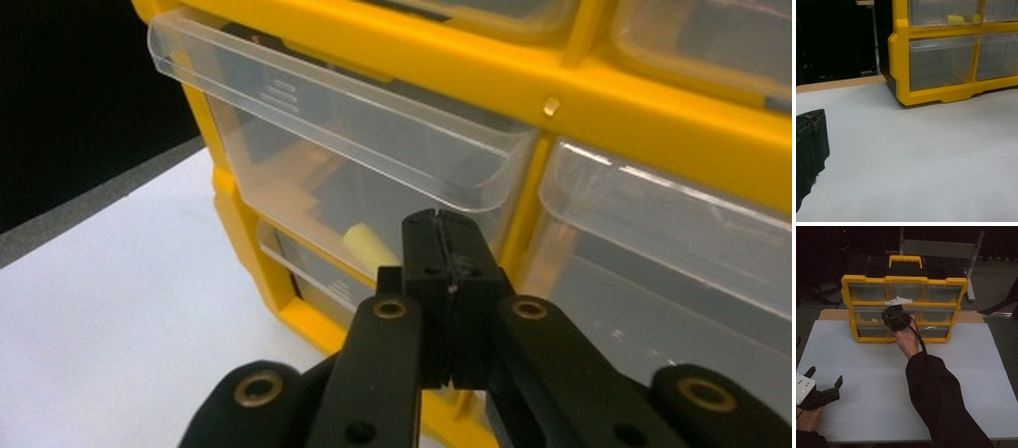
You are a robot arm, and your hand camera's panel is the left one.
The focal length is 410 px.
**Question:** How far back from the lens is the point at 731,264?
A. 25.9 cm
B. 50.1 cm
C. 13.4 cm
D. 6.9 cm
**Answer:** D.

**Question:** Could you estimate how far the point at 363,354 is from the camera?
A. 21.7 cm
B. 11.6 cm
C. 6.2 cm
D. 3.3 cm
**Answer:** C.

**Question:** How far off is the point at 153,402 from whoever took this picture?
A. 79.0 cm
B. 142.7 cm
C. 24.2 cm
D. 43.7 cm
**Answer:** C.

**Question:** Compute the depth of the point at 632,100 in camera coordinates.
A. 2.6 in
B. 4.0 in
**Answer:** A.

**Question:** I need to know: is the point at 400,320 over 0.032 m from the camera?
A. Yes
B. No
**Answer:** A.

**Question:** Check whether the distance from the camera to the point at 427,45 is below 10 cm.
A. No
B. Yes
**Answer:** B.

